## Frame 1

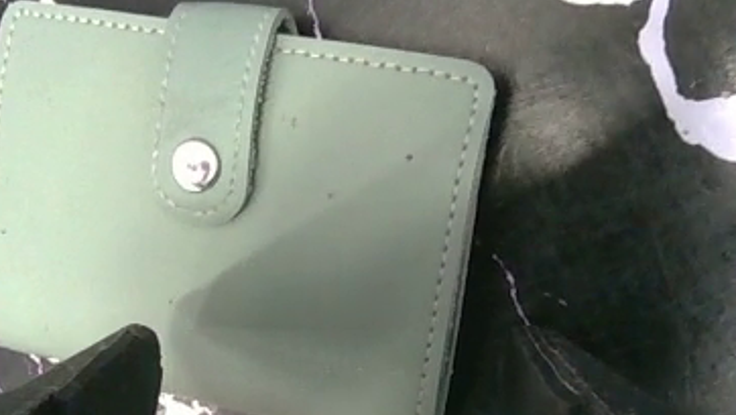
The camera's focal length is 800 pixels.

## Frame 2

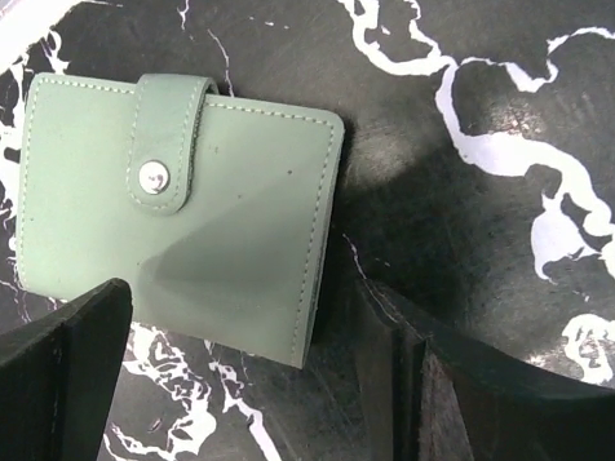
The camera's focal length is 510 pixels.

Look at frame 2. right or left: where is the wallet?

left

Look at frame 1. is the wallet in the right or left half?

left

